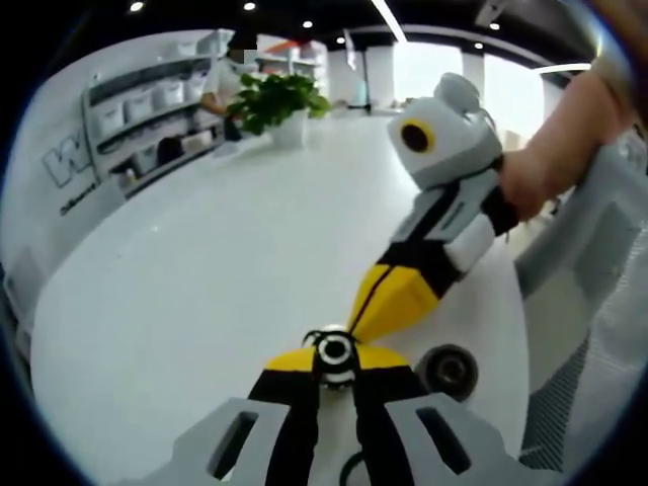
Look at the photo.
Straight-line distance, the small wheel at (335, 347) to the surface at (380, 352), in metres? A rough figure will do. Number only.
0.04
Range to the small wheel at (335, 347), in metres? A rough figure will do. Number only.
0.12
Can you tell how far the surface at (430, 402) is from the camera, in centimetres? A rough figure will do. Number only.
5
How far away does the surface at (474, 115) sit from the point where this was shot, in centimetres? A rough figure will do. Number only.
10
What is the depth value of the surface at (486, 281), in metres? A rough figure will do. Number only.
0.17
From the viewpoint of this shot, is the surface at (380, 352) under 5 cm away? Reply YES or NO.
NO
